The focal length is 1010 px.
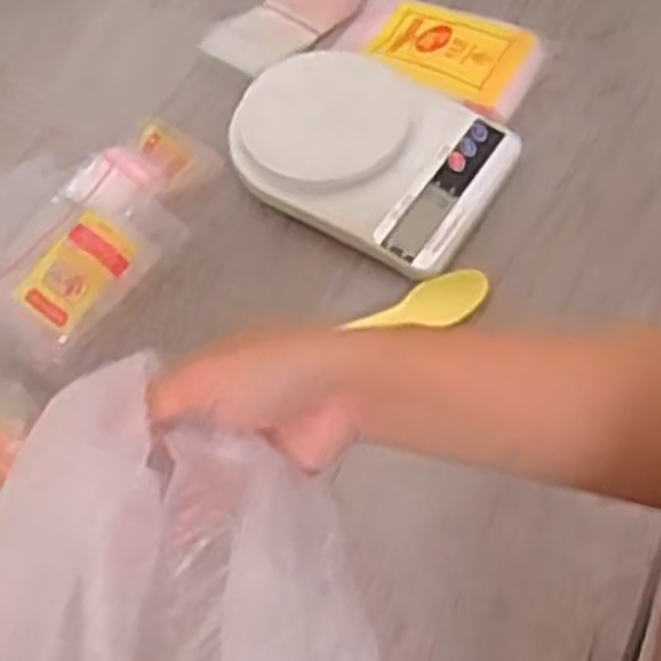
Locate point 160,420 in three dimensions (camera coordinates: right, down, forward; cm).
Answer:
(-6.7, 3.4, 42.0)

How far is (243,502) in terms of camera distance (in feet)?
1.30

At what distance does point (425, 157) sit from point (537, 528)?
0.824ft

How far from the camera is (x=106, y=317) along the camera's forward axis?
24.84 inches

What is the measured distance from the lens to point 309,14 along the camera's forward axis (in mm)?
753

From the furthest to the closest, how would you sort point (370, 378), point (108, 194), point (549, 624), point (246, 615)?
point (108, 194) → point (549, 624) → point (370, 378) → point (246, 615)

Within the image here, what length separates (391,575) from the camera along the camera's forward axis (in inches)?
21.03

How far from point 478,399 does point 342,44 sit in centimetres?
41.2

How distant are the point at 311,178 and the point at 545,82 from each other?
197mm

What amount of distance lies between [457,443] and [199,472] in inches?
3.98

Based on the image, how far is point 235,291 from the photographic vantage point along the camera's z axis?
27.25 inches

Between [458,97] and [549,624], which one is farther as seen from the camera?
[458,97]

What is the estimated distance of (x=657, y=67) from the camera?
2.255 ft

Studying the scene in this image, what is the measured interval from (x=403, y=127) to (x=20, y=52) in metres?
0.33

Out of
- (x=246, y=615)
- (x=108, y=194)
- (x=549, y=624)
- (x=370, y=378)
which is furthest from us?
(x=108, y=194)

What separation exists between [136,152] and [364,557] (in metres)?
0.32

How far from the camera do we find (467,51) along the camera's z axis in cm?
70.4

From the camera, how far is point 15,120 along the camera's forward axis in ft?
2.53

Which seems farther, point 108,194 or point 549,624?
point 108,194

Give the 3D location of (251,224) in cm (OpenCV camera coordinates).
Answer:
(-5.4, -7.3, 69.1)

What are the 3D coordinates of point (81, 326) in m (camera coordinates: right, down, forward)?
(-0.149, -0.005, 0.625)

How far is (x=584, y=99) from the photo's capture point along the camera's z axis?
0.70 metres

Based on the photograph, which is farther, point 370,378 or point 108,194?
point 108,194
